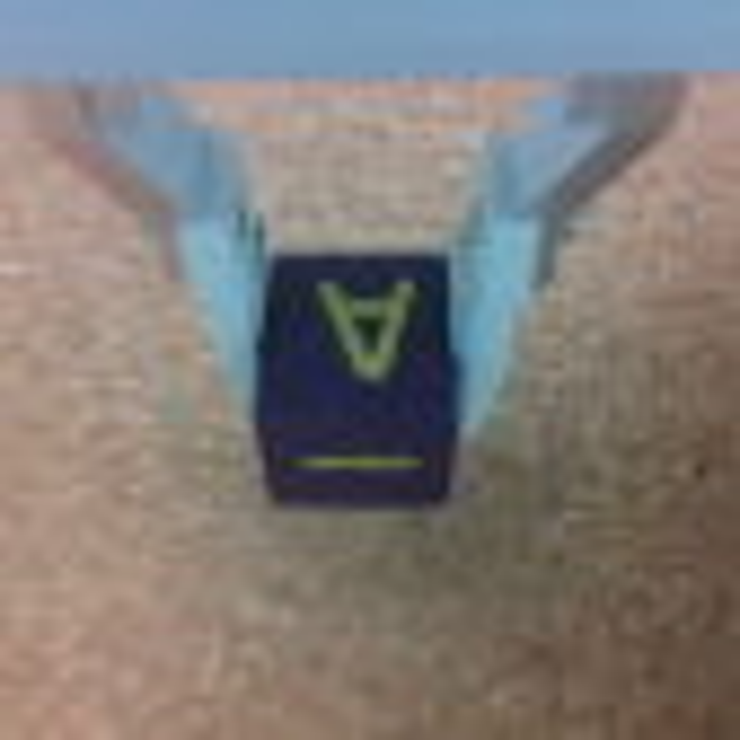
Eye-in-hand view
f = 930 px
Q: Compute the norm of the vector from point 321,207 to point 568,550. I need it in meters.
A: 0.121 meters
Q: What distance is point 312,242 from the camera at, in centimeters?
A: 26.2 centimeters
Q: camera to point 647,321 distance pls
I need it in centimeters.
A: 23.7 centimeters
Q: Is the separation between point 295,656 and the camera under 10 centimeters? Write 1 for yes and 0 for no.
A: 0
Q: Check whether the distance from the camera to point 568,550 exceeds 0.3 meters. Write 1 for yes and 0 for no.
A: 0
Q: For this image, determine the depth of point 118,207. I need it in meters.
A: 0.279 meters
